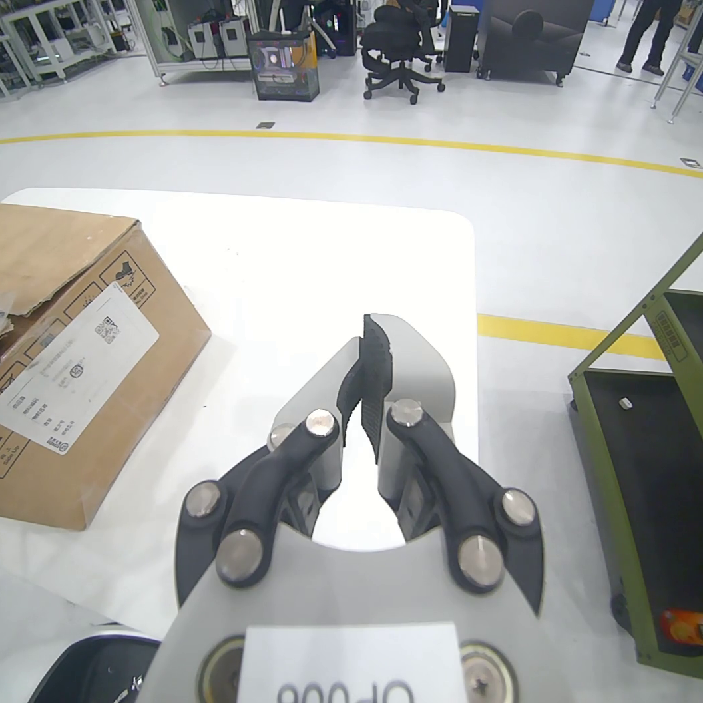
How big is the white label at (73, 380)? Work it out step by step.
Actual size: about 13.1 cm
Opposite edges: (22, 435), (140, 310)
Apparent size = sqrt((140 - 22)^2 + (435 - 310)^2) = 172 px
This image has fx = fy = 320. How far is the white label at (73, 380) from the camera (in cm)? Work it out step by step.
Depth = focal length * actual size / apparent size = 320 * 13.1 / 172 = 24.4 cm
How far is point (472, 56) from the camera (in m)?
2.819
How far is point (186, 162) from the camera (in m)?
1.968
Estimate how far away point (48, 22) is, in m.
3.129
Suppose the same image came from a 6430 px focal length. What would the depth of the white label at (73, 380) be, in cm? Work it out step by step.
Depth = focal length * actual size / apparent size = 6430 * 13.1 / 172 = 489.7 cm
